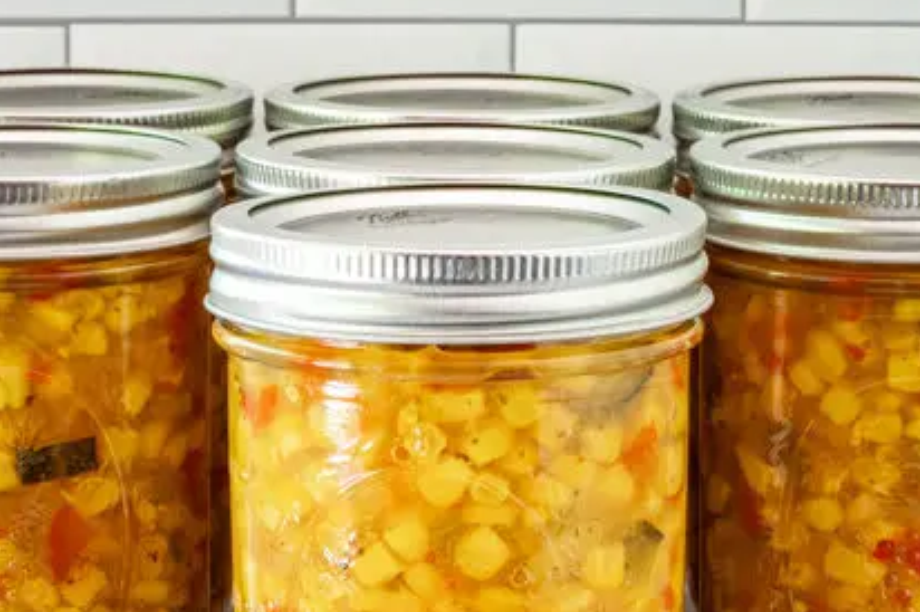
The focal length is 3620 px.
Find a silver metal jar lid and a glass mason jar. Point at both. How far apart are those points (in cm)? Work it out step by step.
Silver metal jar lid: at (458, 264), depth ≈ 63.7 cm
Glass mason jar: at (458, 541), depth ≈ 64.6 cm
Difference across the image ≈ 4.9 cm
Depth difference = 64.6 − 63.7 = 0.9 cm
Total distance = √(difference across the image² + depth difference²) = √(4.9² + 0.9²) = 5.0 cm
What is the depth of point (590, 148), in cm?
75.6
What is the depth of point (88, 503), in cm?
72.1
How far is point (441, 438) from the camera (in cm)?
64.3
